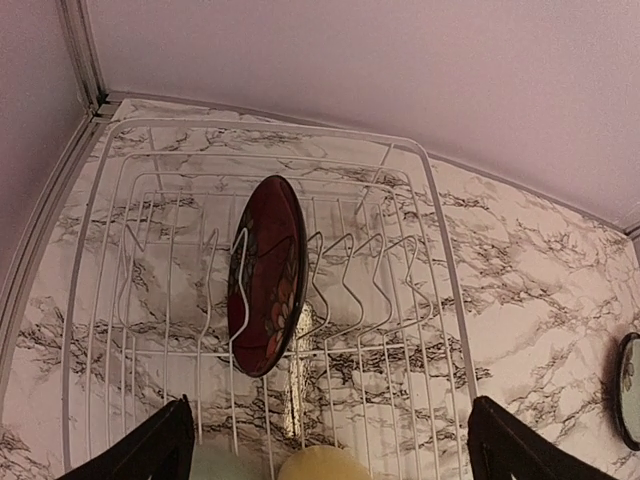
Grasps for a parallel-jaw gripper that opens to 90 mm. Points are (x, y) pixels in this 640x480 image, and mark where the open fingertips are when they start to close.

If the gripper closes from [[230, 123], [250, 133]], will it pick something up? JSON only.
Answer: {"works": false, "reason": "too_narrow"}

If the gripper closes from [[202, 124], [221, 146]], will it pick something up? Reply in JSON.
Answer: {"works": true}

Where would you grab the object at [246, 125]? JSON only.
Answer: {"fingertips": [[236, 117], [244, 139]]}

